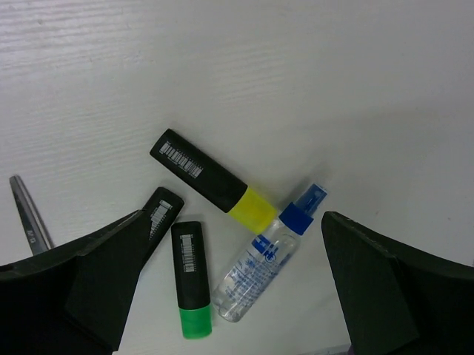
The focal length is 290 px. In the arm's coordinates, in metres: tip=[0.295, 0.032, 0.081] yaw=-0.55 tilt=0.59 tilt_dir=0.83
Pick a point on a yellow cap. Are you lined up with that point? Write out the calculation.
Yellow cap: at (252, 211)
Going straight down, the gripper lands at: (224, 180)
Gap right in the image ~ 0.021 m
Gap up in the image ~ -0.025 m
Image right, in the arm's axes = (cos(yaw), sin(yaw)) = (cos(-0.55), sin(-0.55)) = (0.853, -0.523)
Image up, in the arm's axes = (-sin(yaw), cos(yaw)) = (0.523, 0.853)
Move = gap right * image right + gap up * image up = 0.021 * (0.853, -0.523) + (-0.025) * (0.523, 0.853) = (0.005, -0.032) m
New position = tip + move = (0.295, 0.032) + (0.005, -0.032) = (0.300, 0.000) m
Length of the move = sqrt(0.005**2 + (-0.032)**2) = 0.032 m
Lined up (within 0.02 m)? 0.032 >= 0.02, so no
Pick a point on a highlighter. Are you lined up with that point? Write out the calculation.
Highlighter: at (231, 195)
Going straight down, the gripper lands at: (224, 180)
Gap right in the image ~ 0.005 m
Gap up in the image ~ -0.012 m
Image right, in the arm's axes = (cos(yaw), sin(yaw)) = (cos(-0.55), sin(-0.55)) = (0.853, -0.523)
Image up, in the arm's axes = (-sin(yaw), cos(yaw)) = (0.523, 0.853)
Move = gap right * image right + gap up * image up = 0.005 * (0.853, -0.523) + (-0.012) * (0.523, 0.853) = (-0.002, -0.013) m
New position = tip + move = (0.295, 0.032) + (-0.002, -0.013) = (0.293, 0.019) m
Length of the move = sqrt((-0.002)**2 + (-0.013)**2) = 0.013 m
Lined up (within 0.02 m)? 0.013 < 0.02, so yes
